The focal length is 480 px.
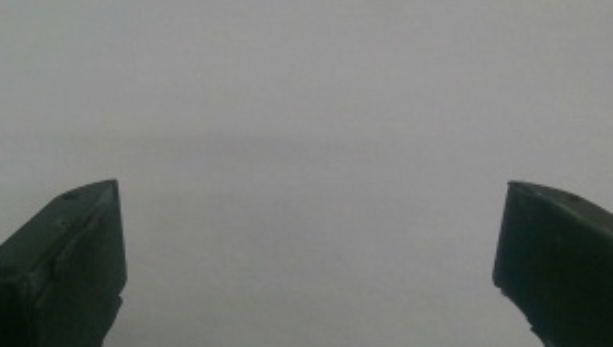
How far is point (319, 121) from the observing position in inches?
6.97

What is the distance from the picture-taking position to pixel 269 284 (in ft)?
0.438

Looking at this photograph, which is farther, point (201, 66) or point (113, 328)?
point (201, 66)

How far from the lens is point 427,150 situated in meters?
0.179

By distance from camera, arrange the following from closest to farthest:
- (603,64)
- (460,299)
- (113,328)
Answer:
(113,328), (460,299), (603,64)

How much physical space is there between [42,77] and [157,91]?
4.1 centimetres

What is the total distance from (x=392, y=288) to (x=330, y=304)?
0.065 ft

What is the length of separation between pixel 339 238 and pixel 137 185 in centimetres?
6.5

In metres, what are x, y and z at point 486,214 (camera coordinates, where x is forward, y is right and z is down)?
(0.166, 0.060, 0.014)

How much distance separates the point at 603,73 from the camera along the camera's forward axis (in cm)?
23.3

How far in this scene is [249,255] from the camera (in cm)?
13.8

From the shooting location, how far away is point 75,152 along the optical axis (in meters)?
0.148

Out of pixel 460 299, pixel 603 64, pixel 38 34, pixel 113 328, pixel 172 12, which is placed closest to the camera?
pixel 113 328

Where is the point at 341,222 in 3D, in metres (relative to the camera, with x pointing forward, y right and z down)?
(0.152, 0.011, 0.016)

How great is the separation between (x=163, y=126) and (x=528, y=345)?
132 millimetres

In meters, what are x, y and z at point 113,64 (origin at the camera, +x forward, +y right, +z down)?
(0.175, -0.073, -0.041)

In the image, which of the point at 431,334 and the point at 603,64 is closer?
the point at 431,334

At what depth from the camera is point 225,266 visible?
5.28 inches

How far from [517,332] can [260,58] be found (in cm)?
13.3

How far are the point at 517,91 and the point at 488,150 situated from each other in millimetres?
42

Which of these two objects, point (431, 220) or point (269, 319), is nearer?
point (269, 319)

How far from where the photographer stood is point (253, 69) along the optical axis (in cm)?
18.8

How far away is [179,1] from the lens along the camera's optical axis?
0.206m
